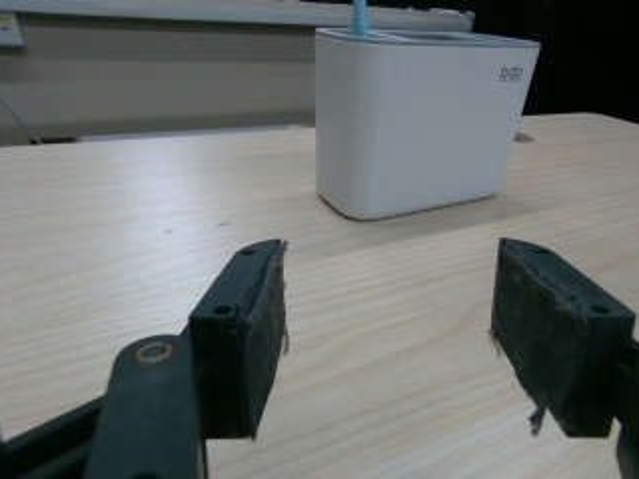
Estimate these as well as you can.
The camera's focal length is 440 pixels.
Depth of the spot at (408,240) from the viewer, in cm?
26.9 centimeters.

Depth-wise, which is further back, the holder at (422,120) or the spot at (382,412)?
The holder at (422,120).

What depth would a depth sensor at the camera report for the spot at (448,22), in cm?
161.7 centimeters.

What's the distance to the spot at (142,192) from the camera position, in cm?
32.0 centimeters.

